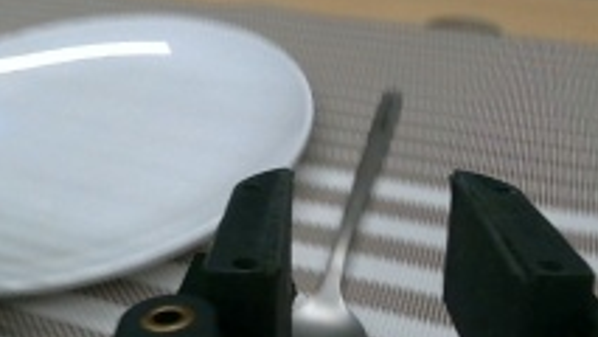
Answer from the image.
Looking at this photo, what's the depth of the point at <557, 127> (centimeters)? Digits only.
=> 27.7
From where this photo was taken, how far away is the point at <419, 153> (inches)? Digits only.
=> 10.5
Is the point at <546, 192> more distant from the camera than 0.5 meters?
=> no
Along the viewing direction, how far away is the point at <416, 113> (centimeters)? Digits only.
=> 29.0
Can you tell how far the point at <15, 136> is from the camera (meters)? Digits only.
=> 0.284
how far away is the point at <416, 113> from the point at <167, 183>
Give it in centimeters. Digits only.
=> 12.1
